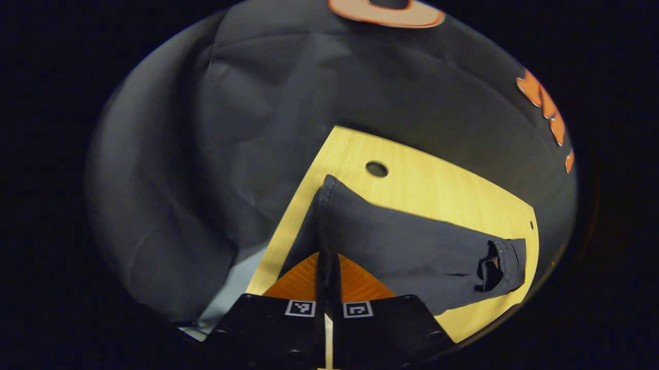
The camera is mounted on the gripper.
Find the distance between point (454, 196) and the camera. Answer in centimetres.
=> 32.0 centimetres.
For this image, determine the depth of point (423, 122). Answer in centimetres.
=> 29.4 centimetres.
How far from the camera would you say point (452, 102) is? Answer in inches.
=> 8.4 inches.
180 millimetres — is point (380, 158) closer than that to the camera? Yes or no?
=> No.
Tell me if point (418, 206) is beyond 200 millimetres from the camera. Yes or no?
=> Yes.
